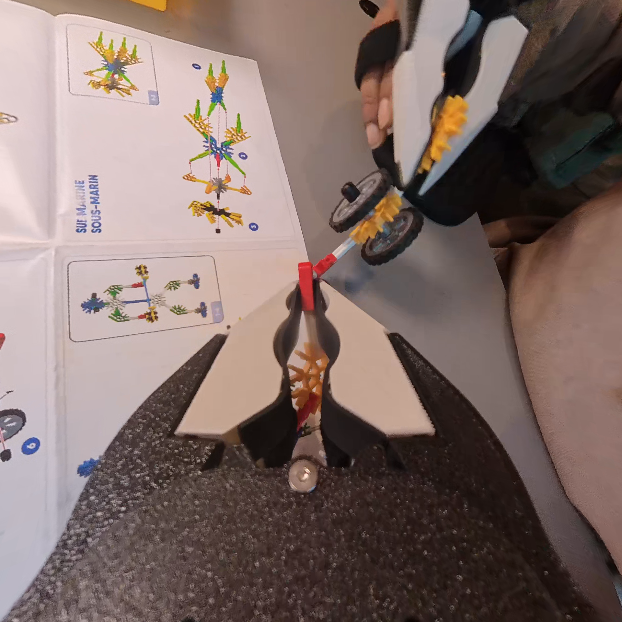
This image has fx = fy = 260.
<question>How much distance separates the camera from the yellow toothed connector at (377, 217)? [centimetres]</question>
<answer>16.6 centimetres</answer>
<question>Which of the grey tabletop at (420, 336) and the white folded instruction sheet at (151, 208) is at the greater distance from the camera?</question>
<answer>The grey tabletop</answer>
<question>Need depth of the point at (572, 283) from the camera. [centimetres]</question>
<answer>20.4 centimetres</answer>
<question>How far is the point at (69, 353) from where the picture was taken? [centimetres]</question>
<answer>13.0 centimetres</answer>
<question>distance camera the flat red plastic connector at (305, 290)
[centimetres]</question>
<answer>13.1 centimetres</answer>
<question>Please tell me the depth of the thin white rod at (343, 249) as seen from the camera. [centimetres]</question>
<answer>17.5 centimetres</answer>
<question>how far the flat red plastic connector at (305, 290) from the point at (299, 444)
[centimetres]</question>
<answer>9.1 centimetres</answer>
<question>What's the depth of the point at (378, 192) in this frame? [centimetres]</question>
<answer>15.0 centimetres</answer>
